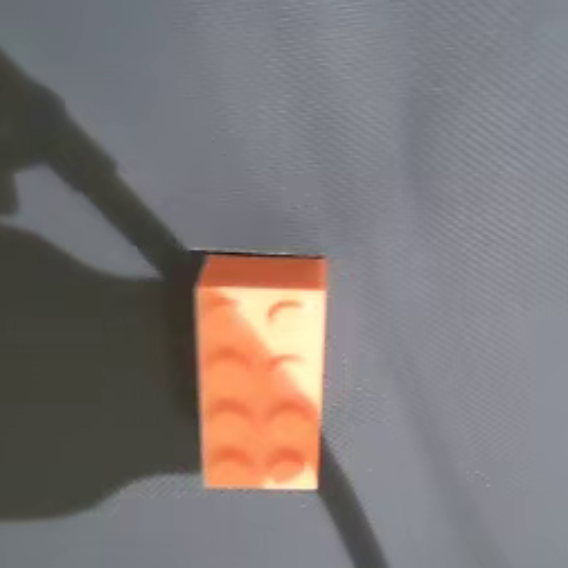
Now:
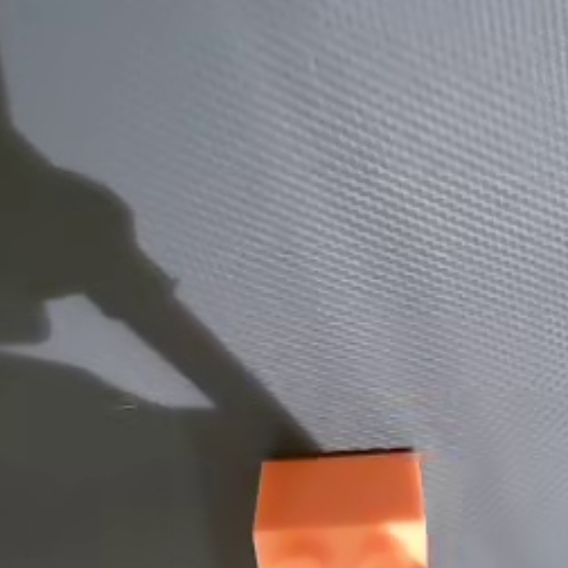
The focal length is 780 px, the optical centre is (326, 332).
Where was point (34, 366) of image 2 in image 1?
[7, 229]
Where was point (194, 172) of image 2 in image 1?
[138, 72]
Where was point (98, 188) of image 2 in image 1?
[63, 81]
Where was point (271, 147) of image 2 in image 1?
[198, 56]
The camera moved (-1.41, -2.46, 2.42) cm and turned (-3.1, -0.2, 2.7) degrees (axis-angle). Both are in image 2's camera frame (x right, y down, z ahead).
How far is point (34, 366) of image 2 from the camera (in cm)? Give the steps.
Match in image 1: (7, 229)
Lens distortion: small
Corrected for the turn = (7, 229) rotated by (3.1, 0.2, -2.7) degrees = (2, 201)
Parallax in y = 201 - 366 = -165 px
Pixels from centre = 201 - 332 = -131 px
Depth = (focal length × move down - pixels from centre × move ahead) / parallax = (780 × (-2.46) - (-131) × 2.42) / (-165) = (-1918.8 - (-317.02)) / (-165) = -1601.78 / (-165) = 9.7 cm
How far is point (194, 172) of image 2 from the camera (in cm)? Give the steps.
Match in image 1: (138, 72)
Lens distortion: small
Corrected for the turn = (138, 72) rotated by (3.1, 0.2, -2.7) degrees = (124, 34)
Parallax in y = 34 - 172 = -138 px
Pixels from centre = 34 - 332 = -298 px
Depth = (focal length × move down - pixels from centre × move ahead) / parallax = (780 × (-2.46) - (-298) × 2.42) / (-138) = (-1918.8 - (-721.16)) / (-138) = -1197.64 / (-138) = 8.7 cm
